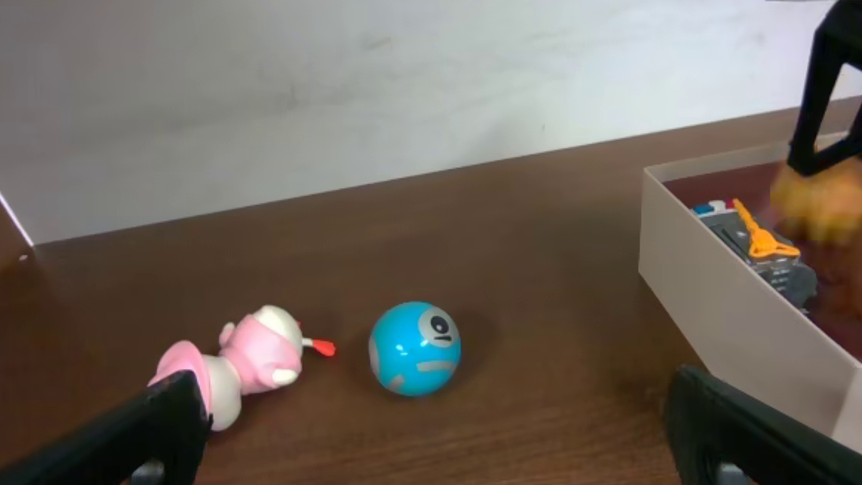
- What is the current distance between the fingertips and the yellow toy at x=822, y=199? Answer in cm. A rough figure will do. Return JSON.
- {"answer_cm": 32}
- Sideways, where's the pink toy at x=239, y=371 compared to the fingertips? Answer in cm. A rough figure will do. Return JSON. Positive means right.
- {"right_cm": -13}
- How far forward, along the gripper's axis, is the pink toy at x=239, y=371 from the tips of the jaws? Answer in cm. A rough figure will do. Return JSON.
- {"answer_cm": 17}
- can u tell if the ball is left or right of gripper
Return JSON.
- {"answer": "left"}
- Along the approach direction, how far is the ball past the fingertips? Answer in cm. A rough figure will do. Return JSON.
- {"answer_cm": 15}
